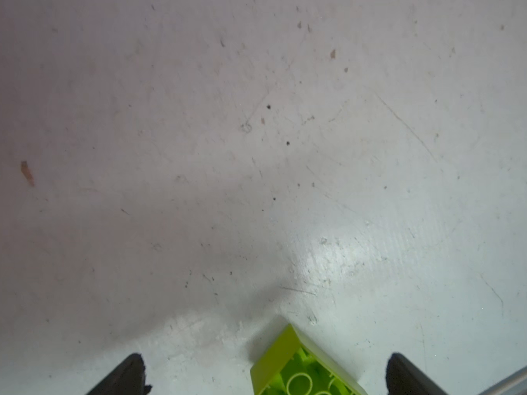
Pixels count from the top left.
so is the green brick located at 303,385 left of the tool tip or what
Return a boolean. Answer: False
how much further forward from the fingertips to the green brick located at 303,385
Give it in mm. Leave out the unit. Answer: 19
